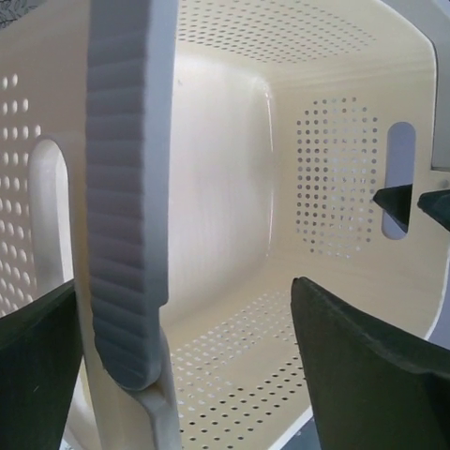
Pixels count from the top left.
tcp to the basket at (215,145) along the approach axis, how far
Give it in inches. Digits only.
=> 9.5
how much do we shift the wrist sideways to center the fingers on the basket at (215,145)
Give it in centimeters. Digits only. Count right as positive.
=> 1.8
